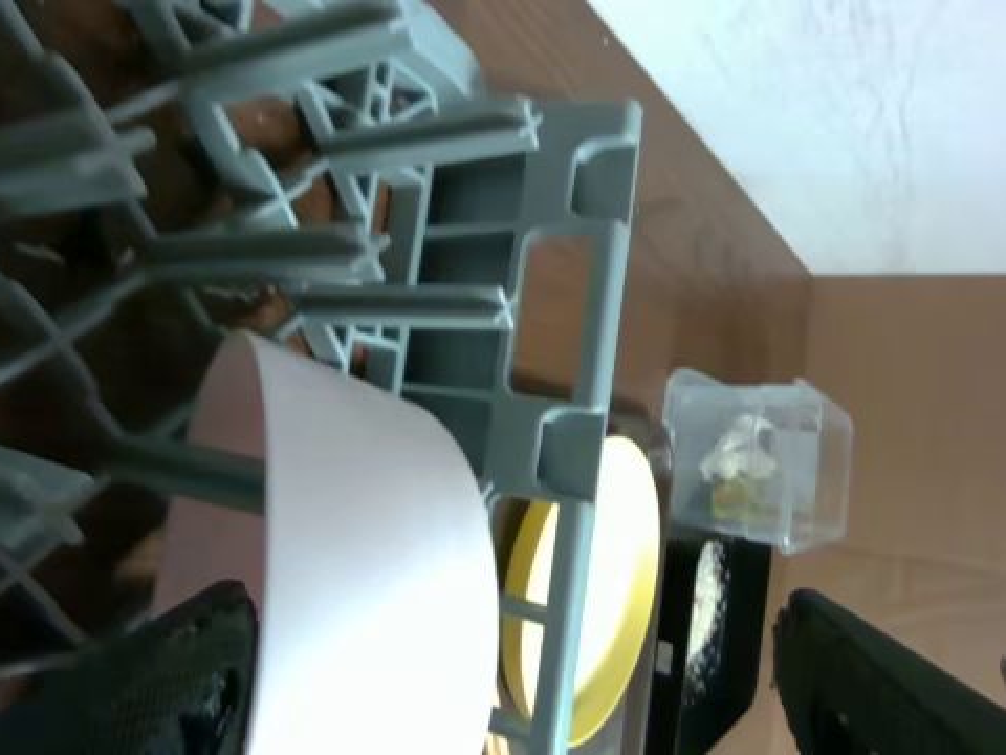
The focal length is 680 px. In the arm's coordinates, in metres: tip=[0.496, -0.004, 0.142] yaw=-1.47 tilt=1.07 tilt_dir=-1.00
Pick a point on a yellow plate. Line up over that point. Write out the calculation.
Yellow plate: at (623, 563)
Where the gripper would land: (42, 494)
Offset right in the picture: about 0.371 m
Offset up in the picture: about -0.117 m
Picture right, in the arm's axes = (cos(yaw), sin(yaw)) = (cos(-1.47), sin(-1.47)) = (0.101, -0.995)
Picture up, in the arm's axes = (-sin(yaw), cos(yaw)) = (0.995, 0.101)
Move = offset right * picture right + offset up * picture up = 0.371 * (0.101, -0.995) + (-0.117) * (0.995, 0.101) = (-0.079, -0.381) m
Goal = tip + move = (0.496, -0.004) + (-0.079, -0.381) = (0.417, -0.385) m
Distance to move = sqrt((-0.079)^2 + (-0.381)^2) = 0.389 m
Already lined up (within 0.02 m)? 0.389 >= 0.02, so no
